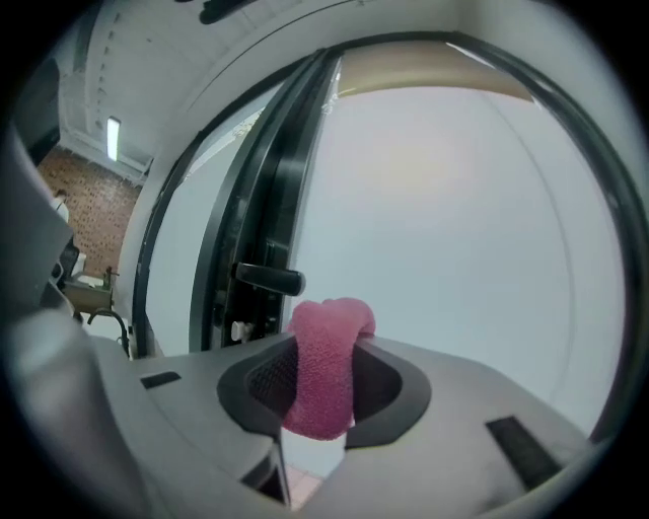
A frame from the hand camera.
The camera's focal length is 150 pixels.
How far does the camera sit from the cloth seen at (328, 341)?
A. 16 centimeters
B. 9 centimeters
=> B
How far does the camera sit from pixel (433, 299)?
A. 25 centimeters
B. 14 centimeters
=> B
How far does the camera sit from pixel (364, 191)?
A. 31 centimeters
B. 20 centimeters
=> B
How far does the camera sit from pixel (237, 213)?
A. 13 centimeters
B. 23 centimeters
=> B
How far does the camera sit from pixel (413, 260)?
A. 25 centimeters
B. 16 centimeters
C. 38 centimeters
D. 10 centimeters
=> B
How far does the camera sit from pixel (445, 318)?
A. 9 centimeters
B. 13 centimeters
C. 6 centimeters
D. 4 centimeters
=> B
